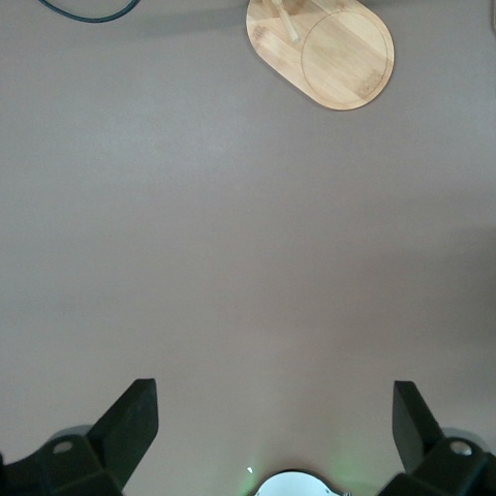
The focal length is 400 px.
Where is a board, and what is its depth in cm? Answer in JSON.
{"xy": [341, 61], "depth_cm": 55.7}
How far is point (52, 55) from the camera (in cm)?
58.1
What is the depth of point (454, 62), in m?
0.56
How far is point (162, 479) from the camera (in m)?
0.74
